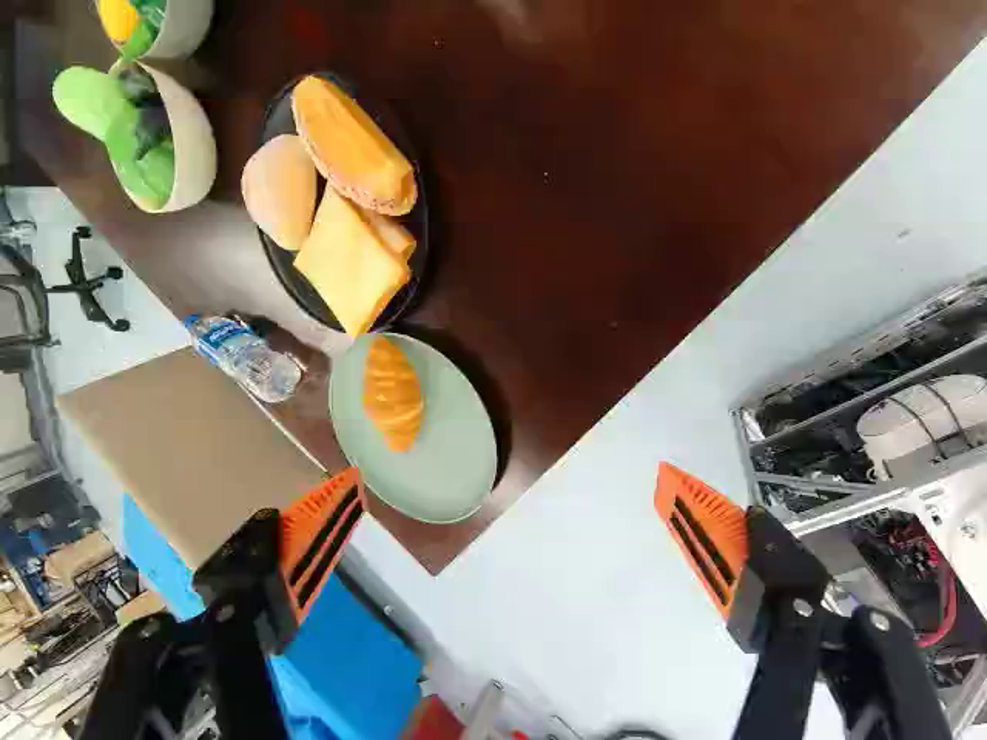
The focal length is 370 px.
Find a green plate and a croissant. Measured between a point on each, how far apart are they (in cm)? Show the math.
Green plate: pixel (437, 481), depth ~ 48.7 cm
Croissant: pixel (392, 392), depth ~ 42.4 cm
Offset in the image plane ~ 12.5 cm
Depth offset = 48.7 - 42.4 = 6.3 cm
Total distance = sqrt(offset in the image plane**2 + depth offset**2) = sqrt(12.5**2 + 6.3**2) = 14.0 cm
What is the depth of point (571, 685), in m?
1.692
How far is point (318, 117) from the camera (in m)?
0.322
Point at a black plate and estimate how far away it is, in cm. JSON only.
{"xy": [279, 122], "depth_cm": 39.7}
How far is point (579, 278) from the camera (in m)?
0.332
